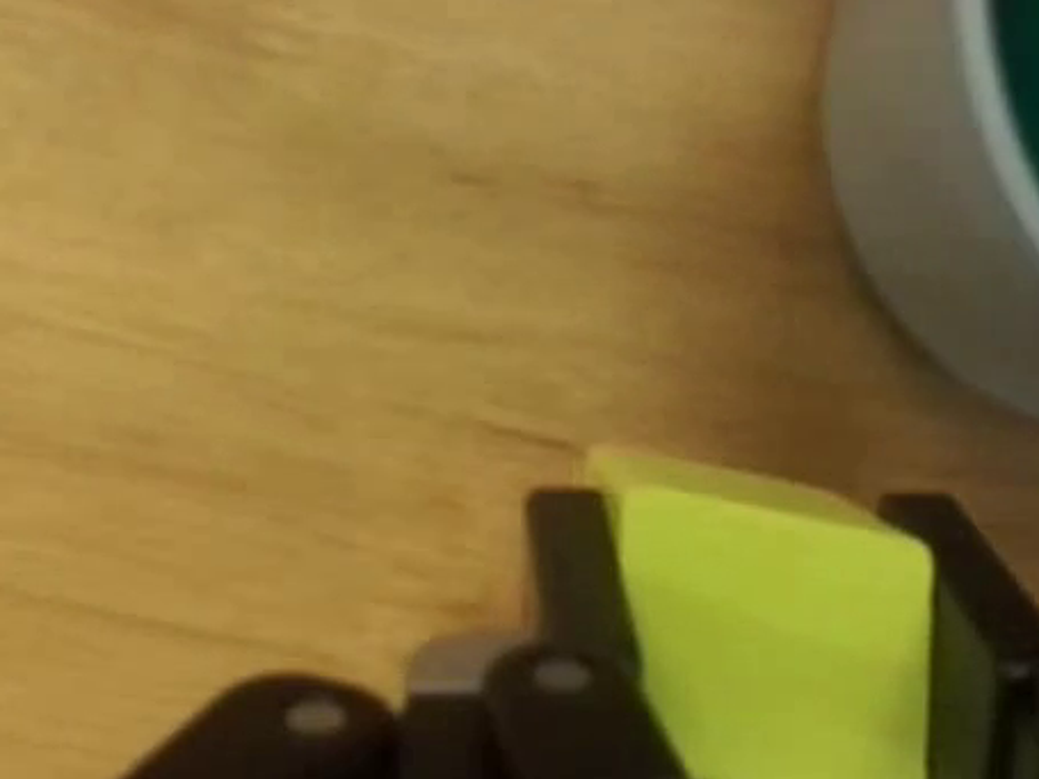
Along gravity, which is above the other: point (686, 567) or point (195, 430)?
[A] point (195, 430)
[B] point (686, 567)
B

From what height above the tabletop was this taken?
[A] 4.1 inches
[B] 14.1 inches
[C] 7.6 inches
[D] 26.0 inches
C

